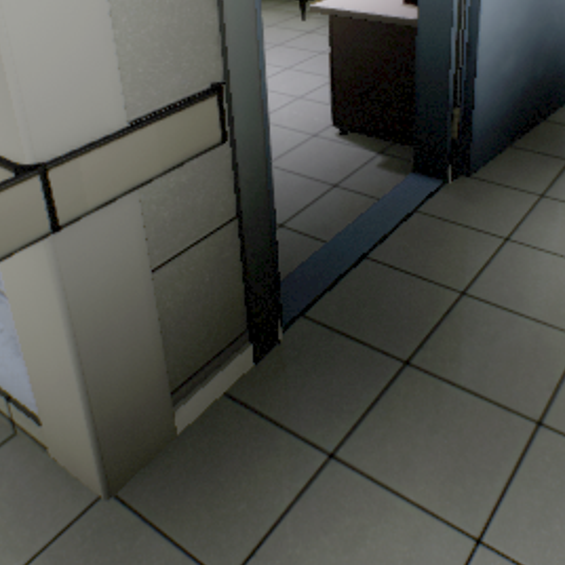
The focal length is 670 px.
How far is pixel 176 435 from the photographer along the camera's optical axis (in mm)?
2458

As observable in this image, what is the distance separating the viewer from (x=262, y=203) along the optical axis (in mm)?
2382

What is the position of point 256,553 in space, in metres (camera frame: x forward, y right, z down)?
(2.12, -0.07, 0.72)

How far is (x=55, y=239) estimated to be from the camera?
174cm

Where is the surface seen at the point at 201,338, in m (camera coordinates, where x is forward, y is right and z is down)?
(2.42, -0.28, 0.16)

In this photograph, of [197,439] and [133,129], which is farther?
[197,439]

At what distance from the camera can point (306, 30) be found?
6398 mm

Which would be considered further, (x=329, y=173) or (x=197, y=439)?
(x=329, y=173)

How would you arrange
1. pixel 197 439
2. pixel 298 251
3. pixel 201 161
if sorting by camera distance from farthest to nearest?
pixel 298 251, pixel 197 439, pixel 201 161

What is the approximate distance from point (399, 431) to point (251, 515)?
0.56 meters

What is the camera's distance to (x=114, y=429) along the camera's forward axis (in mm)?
2192

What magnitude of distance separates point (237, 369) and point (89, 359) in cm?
74

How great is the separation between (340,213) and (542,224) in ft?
3.34

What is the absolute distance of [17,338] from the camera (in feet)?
7.34

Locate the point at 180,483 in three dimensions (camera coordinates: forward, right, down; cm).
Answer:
(232, -32, 59)

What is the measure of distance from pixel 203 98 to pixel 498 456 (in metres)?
1.47

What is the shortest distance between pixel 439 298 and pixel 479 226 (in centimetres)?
63

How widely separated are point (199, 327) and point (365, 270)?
102cm

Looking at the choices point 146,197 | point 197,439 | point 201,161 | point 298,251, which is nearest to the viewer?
point 146,197

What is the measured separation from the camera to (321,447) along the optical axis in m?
2.39

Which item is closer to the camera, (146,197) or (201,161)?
(146,197)

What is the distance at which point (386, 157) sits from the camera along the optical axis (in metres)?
4.04

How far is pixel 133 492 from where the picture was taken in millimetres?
2305
